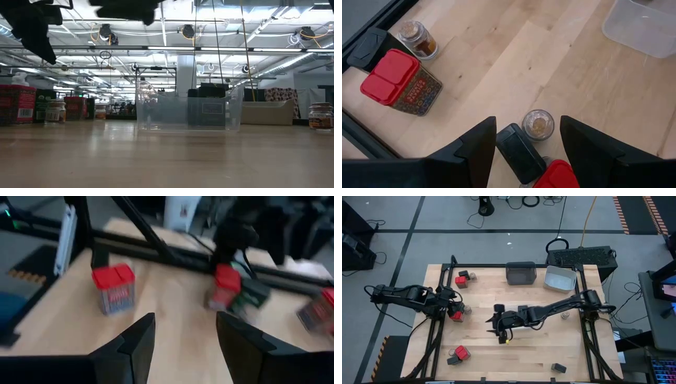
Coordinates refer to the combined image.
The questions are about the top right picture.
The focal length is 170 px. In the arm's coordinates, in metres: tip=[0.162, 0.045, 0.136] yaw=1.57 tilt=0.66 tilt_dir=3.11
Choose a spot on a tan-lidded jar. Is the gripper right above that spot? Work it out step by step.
Tan-lidded jar: at (539, 124)
Going straight down, the gripper lands at: (519, 134)
Offset right in the image ≈ 0.025 m
Offset up in the image ≈ 0.014 m
Image right, in the arm's axes = (cos(yaw), sin(yaw)) = (cos(1.57), sin(1.57)) = (0.001, 1.000)
Image up, in the arm's axes = (-sin(yaw), cos(yaw)) = (-1.000, 0.001)
Move = offset right × image right + offset up × image up = 0.025 × (0.001, 1.000) + 0.014 × (-1.000, 0.001) = (-0.014, 0.025) m
New position = tip + move = (0.162, 0.045) + (-0.014, 0.025) = (0.148, 0.070) m
Distance to move = √((-0.014)² + 0.025²) = 0.029 m
Lined up (within 0.02 m)? 0.029 ≥ 0.02, so no
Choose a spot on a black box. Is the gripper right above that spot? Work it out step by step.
Black box: at (519, 153)
Going straight down, the gripper lands at: (519, 134)
Offset right in the image ≈ 0.000 m
Offset up in the image ≈ -0.019 m
Image right, in the arm's axes = (cos(yaw), sin(yaw)) = (cos(1.57), sin(1.57)) = (0.001, 1.000)
Image up, in the arm's axes = (-sin(yaw), cos(yaw)) = (-1.000, 0.001)
Move = offset right × image right + offset up × image up = 0.000 × (0.001, 1.000) + (-0.019) × (-1.000, 0.001) = (0.019, 0.000) m
New position = tip + move = (0.162, 0.045) + (0.019, 0.000) = (0.181, 0.045) m
Distance to move = √(0.019² + 0.000²) = 0.019 m
Lined up (within 0.02 m)? 0.019 < 0.02, so yes
